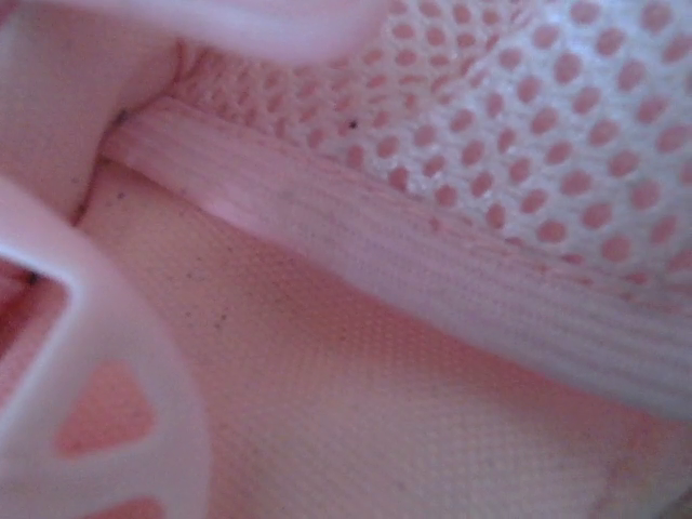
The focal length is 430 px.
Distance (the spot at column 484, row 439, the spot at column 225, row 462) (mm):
43
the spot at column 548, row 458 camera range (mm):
62
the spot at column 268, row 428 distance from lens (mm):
67
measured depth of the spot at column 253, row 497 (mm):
67
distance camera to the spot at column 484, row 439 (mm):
70
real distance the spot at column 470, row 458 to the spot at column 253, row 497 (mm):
35
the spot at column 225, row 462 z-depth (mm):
70
